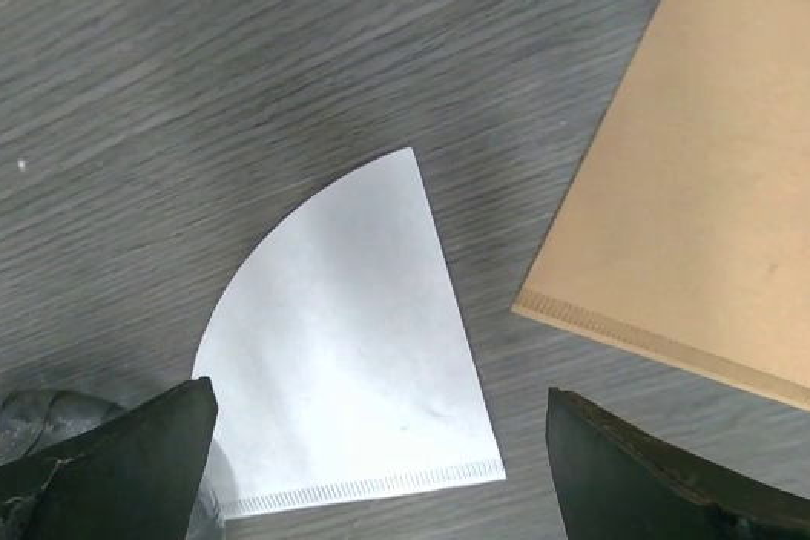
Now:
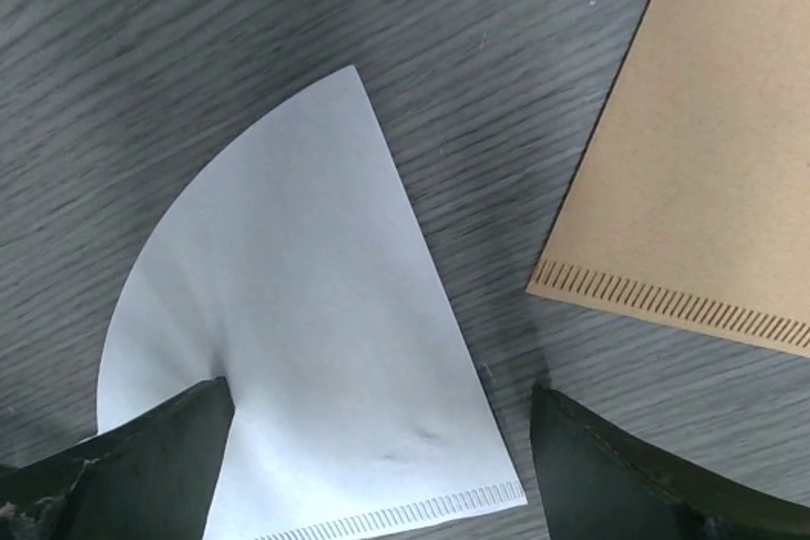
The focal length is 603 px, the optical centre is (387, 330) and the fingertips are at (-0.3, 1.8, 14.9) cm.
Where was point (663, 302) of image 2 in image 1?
[607, 328]
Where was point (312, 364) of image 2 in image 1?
[356, 352]
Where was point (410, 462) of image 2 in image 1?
[420, 435]
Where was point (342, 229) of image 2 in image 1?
[390, 254]
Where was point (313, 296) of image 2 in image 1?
[363, 301]
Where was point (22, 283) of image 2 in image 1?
[156, 271]
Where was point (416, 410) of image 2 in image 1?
[429, 393]
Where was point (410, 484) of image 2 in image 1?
[417, 453]
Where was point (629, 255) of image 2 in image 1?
[584, 292]
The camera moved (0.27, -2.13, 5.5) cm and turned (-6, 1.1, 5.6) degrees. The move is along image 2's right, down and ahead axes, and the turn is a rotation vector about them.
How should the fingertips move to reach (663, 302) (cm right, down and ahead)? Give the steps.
Same point in image 1: (607, 328)
Lens distortion: small
Without the rotation = (607, 328) rotated by (6, -1.1, -5.6) degrees = (591, 244)
Shift in x = 591 − 663 = -72 px
Pixels from centre = 591 − 387 = 204 px
Depth = (focal length × move right − pixels from centre × move ahead) / shift = (603 × 0.27 − 204 × 5.5) / (-72) = (162.81 − 1122) / (-72) = -959.19 / (-72) = 13.3 cm
Right of the camera = (x − centre x) × depth / focal length = (663 − 387) × 13.3 / 603 = 6.1 cm
Down from the camera = (y − centre y) × depth / focal length = (302 − 330) × 13.3 / 603 = -0.6 cm
Offset = (right, down, depth) − fingertips = (6.1, -0.6, 13.3) − (-0.3, 1.8, 14.9) = (6.4, -2.4, -1.6) cm
Would the fingertips close on that exact spot? no
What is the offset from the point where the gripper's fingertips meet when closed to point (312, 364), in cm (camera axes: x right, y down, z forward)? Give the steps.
Same point in image 1: (356, 352)
Lens distortion: small
Without the rotation = (356, 352) rotated by (6, -1.1, -5.6) degrees = (344, 292)
Shift in y = 292 − 364 = -72 px
Pixels from centre = 292 − 330 = -38 px
Depth = (focal length × move down − pixels from centre × move ahead) / shift = (603 × (-2.13) − (-38) × 5.5) / (-72) = (-1284.39 − (-209)) / (-72) = -1075.39 / (-72) = 14.9 cm
Right of the camera = (x − centre x) × depth / focal length = (312 − 387) × 14.9 / 603 = -1.9 cm
Down from the camera = (y − centre y) × depth / focal length = (364 − 330) × 14.9 / 603 = 0.8 cm
Offset = (right, down, depth) − fingertips = (-1.9, 0.8, 14.9) − (-0.3, 1.8, 14.9) = (-1.6, -1.0, 0.0) cm
Would the fingertips close on that exact spot? maybe
